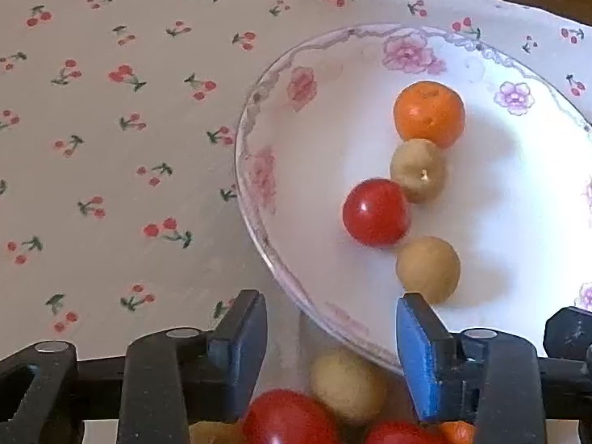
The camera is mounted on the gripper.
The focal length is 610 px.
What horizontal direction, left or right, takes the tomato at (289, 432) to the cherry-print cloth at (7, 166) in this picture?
Left
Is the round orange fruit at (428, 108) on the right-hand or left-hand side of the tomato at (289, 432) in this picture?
Right
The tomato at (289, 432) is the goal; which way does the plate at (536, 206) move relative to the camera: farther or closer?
Closer
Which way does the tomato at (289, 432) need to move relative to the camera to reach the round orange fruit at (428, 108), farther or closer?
Farther
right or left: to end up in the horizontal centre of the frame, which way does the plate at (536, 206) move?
Left
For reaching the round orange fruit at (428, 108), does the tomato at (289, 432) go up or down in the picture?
Up
